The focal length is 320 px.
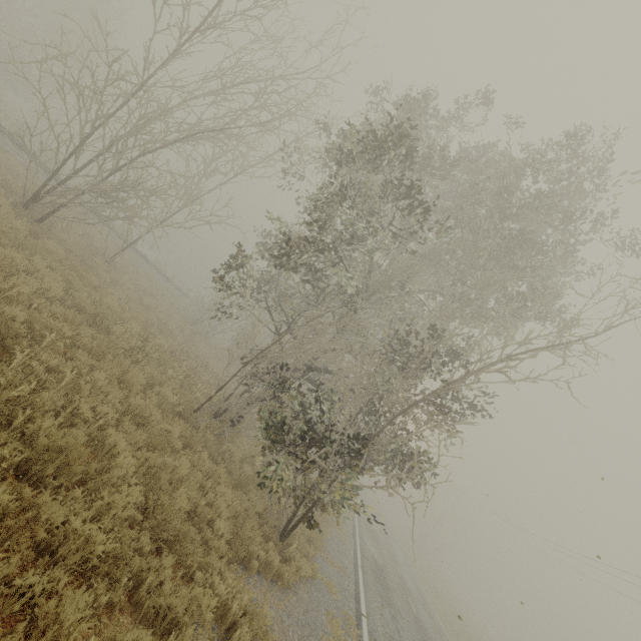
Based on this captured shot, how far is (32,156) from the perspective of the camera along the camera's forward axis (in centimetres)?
1897

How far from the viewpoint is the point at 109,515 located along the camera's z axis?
14.2ft

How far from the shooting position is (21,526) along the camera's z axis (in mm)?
3734

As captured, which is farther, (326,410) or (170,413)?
(170,413)

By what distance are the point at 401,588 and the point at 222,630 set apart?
16339 millimetres

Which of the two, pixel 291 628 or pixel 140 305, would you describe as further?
pixel 140 305

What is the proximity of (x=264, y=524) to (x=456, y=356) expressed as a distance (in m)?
7.32

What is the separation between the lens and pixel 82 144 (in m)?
11.5

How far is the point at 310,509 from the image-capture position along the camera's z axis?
8.31 metres

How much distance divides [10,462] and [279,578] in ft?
19.9

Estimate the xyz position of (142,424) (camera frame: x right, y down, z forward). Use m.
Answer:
(-4.30, 2.51, 7.76)

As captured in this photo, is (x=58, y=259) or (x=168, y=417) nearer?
(x=168, y=417)

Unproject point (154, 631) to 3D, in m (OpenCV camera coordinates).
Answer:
(-2.06, 3.87, 3.99)

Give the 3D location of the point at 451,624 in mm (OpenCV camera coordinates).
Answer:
(9673, 22496, 23719)

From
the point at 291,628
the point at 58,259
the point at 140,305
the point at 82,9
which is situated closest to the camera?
the point at 291,628

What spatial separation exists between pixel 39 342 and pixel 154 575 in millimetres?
4950

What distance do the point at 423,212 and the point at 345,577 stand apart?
12.5 meters

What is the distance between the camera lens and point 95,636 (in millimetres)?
3492

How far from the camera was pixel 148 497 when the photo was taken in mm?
5535

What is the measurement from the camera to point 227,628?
16.0 ft

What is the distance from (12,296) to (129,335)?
4526 millimetres

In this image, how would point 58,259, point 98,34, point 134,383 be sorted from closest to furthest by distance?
1. point 134,383
2. point 58,259
3. point 98,34

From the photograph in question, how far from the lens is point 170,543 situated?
5156mm
